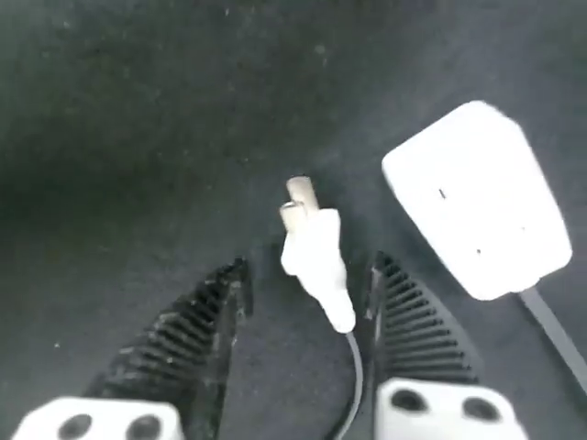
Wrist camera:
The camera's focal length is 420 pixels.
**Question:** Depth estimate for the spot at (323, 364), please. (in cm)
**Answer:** 15.2

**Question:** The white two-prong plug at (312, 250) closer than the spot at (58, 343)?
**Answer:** Yes

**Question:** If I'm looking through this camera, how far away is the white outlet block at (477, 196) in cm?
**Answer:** 10.7

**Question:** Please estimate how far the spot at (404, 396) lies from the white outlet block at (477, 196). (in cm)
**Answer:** 5.5

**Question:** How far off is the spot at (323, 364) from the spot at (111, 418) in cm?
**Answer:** 9.5

